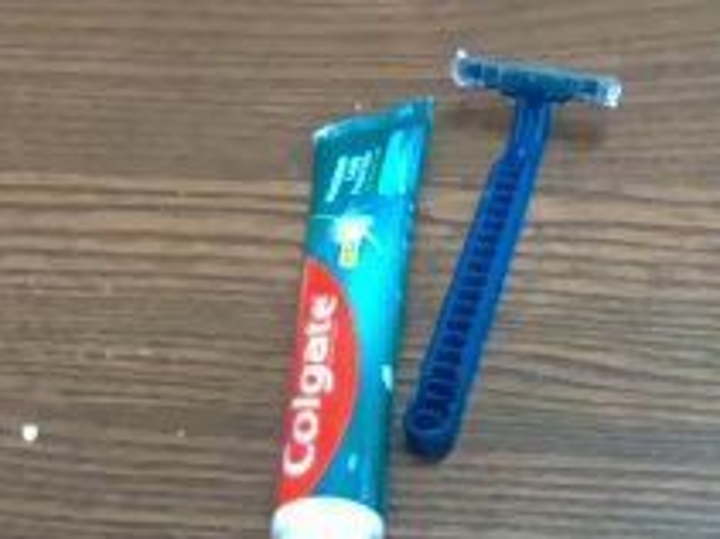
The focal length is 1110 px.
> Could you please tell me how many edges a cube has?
Twelve edges
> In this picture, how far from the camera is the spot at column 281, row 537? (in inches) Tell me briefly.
8.1 in from the camera.
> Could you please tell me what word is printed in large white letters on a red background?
Colgate
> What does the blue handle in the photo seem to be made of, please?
Plastic
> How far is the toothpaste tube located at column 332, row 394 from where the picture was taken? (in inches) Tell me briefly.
Depth: 8.7 in.
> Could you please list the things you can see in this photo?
A Colgate toothpaste tube and a blue razor are lying on a brown wood-grain surface.
